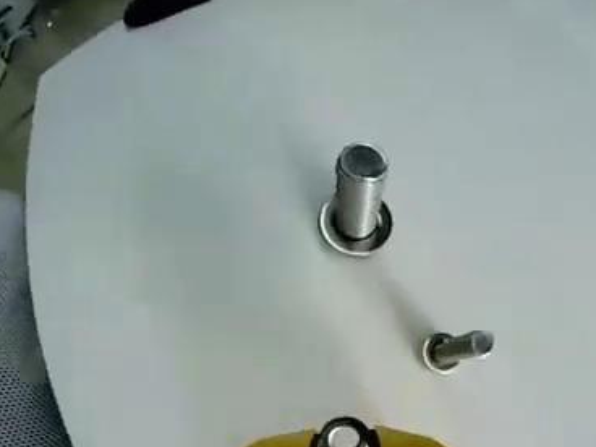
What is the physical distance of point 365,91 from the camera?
0.230m

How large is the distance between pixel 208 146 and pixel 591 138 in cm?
30.2

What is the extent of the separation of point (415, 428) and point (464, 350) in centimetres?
6.2

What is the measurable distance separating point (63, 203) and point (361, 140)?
0.223 m

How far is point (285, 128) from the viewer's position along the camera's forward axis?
0.723ft

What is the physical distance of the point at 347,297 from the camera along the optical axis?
16.9 centimetres

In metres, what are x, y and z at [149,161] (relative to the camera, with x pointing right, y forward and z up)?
(-0.104, 0.224, 0.047)

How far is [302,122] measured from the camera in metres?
0.222

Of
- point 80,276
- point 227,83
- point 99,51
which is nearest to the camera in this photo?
point 80,276

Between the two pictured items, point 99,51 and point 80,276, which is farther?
point 99,51

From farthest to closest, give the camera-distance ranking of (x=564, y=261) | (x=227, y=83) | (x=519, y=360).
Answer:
(x=227, y=83) > (x=564, y=261) > (x=519, y=360)

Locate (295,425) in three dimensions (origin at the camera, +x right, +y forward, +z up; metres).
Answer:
(-0.003, 0.144, -0.096)

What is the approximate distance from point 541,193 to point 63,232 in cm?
33.2

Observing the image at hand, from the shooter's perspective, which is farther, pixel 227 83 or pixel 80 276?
pixel 227 83

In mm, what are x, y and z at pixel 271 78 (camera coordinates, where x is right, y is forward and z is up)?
(-22, 245, 111)

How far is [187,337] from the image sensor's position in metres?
0.169

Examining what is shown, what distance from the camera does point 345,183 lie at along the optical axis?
128 mm

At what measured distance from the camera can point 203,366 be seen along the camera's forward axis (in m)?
0.161

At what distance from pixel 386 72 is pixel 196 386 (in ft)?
0.806

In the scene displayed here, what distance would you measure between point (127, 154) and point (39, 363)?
167 millimetres

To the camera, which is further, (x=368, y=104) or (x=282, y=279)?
(x=368, y=104)

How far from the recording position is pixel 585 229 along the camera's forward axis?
17.1 cm

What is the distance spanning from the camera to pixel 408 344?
0.156 meters
